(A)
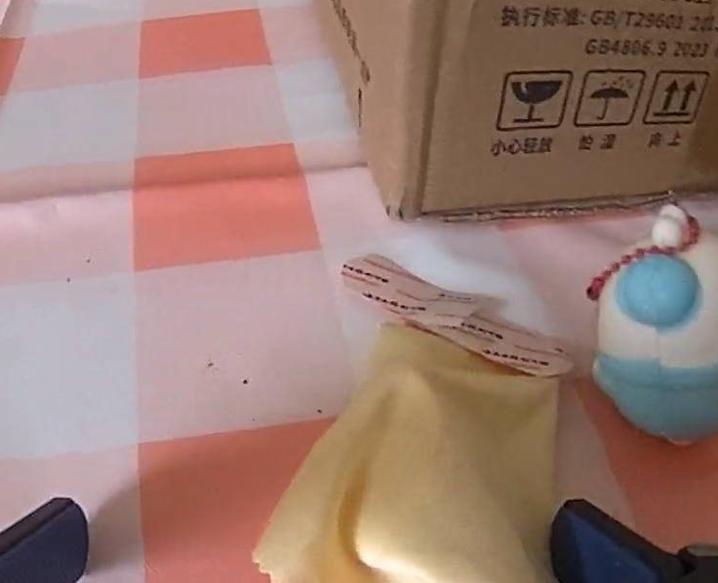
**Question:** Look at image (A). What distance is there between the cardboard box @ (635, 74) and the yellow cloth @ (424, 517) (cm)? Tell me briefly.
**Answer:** 13.8 centimeters

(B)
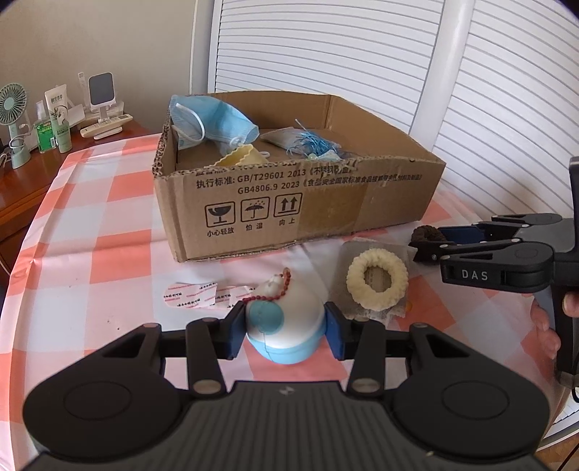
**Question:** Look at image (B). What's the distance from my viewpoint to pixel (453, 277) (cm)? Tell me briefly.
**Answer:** The depth is 16.3 centimeters.

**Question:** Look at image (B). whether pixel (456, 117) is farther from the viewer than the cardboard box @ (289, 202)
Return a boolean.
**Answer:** True

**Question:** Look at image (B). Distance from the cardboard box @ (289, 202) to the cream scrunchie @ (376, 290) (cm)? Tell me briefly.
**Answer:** I get 8.7 centimeters.

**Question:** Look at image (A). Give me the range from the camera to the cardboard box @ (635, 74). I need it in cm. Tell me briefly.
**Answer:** 18.9 centimeters from the camera.

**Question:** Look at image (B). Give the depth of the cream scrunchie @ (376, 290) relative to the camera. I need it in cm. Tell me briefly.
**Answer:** It's roughly 17.4 centimeters from the lens.

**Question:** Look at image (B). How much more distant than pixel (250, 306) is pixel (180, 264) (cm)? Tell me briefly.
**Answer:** Close to 7.2 centimeters.

